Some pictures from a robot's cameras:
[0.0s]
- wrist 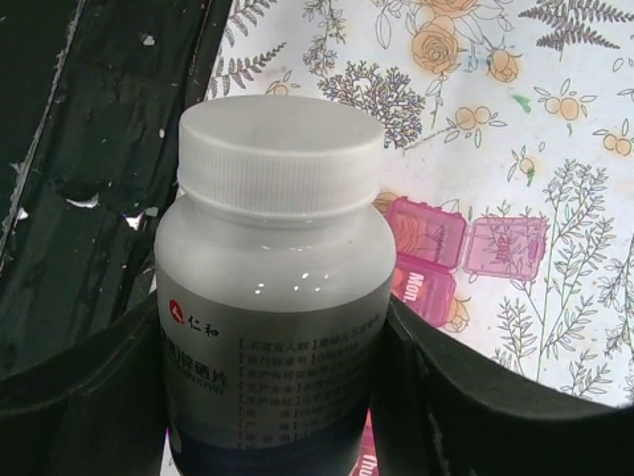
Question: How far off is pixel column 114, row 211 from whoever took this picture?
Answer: I'd say 259 millimetres.

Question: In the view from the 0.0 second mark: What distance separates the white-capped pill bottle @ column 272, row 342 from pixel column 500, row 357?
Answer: The distance is about 214 millimetres.

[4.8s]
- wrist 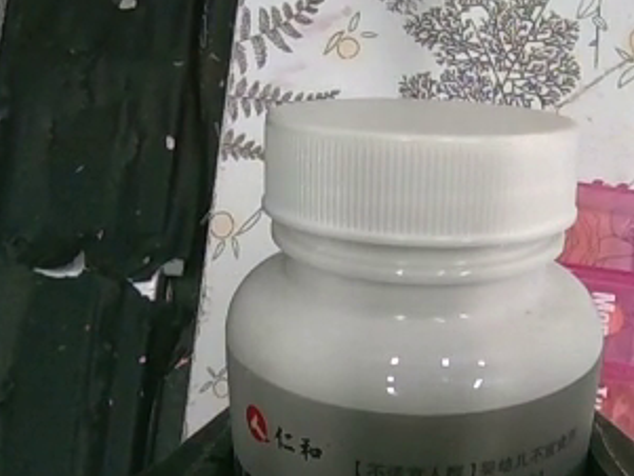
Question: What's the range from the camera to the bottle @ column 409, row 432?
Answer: The depth is 90 millimetres.

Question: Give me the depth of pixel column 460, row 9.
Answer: Approximately 285 millimetres.

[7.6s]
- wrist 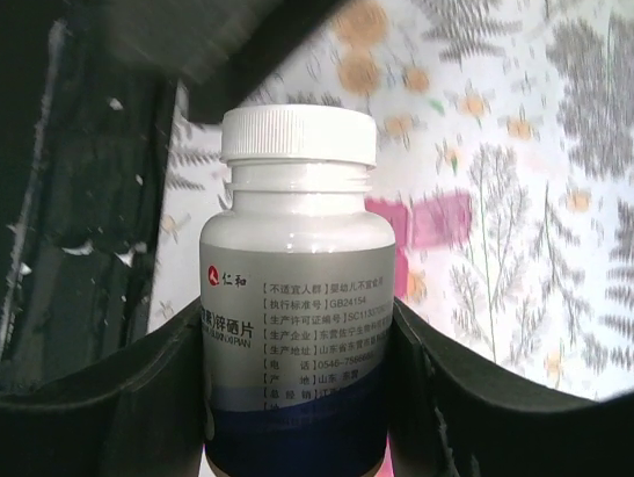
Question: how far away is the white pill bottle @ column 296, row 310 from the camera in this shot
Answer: It's 97 millimetres away.

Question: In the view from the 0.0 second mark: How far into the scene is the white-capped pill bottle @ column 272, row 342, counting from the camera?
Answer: Depth: 93 millimetres.

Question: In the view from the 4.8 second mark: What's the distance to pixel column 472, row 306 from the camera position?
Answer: 92 millimetres or so.

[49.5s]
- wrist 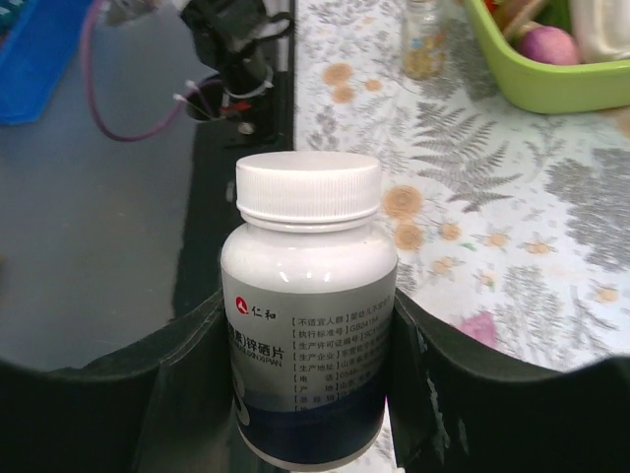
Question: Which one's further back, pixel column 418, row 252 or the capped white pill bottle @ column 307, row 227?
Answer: Pixel column 418, row 252 is the more distant one.

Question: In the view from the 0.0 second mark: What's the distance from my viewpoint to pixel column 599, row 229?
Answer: Around 292 millimetres.

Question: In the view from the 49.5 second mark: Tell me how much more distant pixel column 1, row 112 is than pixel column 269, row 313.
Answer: Looks like 494 millimetres.

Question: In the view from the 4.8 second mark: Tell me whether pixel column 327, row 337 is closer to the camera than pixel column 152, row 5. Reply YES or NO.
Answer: YES

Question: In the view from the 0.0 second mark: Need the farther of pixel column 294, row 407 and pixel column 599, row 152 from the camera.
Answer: My answer is pixel column 599, row 152.

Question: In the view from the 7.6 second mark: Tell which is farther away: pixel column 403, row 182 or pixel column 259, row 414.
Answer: Looks like pixel column 403, row 182.

